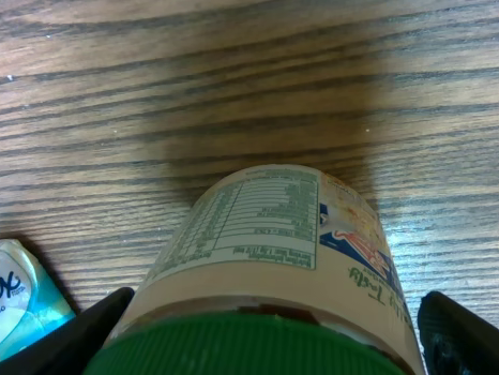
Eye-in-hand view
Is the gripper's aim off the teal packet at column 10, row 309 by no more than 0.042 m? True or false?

false

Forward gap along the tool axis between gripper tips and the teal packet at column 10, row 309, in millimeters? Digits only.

15

